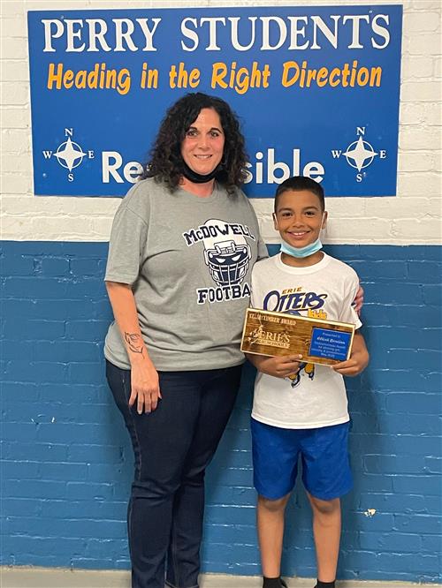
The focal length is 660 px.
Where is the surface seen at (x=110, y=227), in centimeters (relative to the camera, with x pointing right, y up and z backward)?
(-41, 25, -248)

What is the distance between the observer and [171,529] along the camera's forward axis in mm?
2412

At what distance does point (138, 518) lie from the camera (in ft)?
7.18

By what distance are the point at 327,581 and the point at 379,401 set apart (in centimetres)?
67

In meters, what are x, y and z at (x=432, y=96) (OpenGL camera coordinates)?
(0.75, 0.70, -2.33)

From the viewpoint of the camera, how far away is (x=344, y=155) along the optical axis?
2371 mm

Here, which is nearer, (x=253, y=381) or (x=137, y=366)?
(x=137, y=366)

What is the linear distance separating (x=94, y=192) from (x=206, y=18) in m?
0.74

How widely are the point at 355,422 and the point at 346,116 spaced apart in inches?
44.6

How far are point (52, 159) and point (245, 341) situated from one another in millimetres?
1020

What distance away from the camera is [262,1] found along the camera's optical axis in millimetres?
2320

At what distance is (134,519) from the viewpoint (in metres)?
2.20

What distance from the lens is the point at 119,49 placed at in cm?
237

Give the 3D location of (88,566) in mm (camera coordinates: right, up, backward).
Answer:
(-531, -1096, -2656)

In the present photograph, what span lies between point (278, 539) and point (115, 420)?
0.75 meters

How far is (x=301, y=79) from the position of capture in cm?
235

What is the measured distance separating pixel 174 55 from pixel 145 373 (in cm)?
114

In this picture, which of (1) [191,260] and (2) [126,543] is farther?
(2) [126,543]

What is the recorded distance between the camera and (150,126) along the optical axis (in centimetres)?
240

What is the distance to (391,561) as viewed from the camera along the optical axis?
257 centimetres
